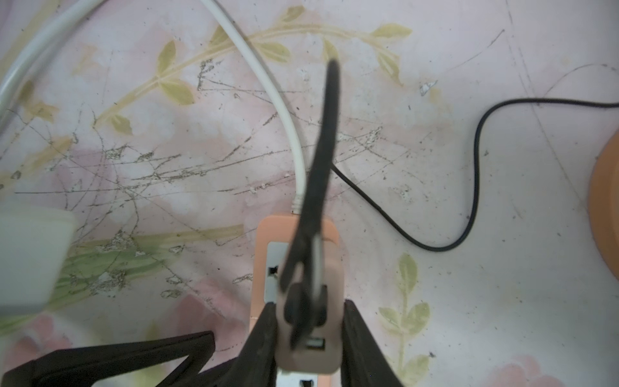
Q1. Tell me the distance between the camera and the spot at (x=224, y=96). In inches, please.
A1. Roughly 6.4 inches.

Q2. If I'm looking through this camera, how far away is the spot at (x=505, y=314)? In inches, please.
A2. Approximately 5.9 inches.

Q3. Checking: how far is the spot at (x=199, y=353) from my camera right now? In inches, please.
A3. Depth: 5.5 inches.

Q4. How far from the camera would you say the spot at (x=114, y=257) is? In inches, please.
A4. The spot at (x=114, y=257) sits about 6.3 inches away.

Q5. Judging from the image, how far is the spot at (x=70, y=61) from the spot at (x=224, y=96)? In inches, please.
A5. Somewhere around 5.0 inches.

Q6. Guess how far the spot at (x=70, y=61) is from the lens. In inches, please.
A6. Maybe 6.7 inches.

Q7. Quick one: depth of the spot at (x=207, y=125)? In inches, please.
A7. I'd say 6.4 inches.

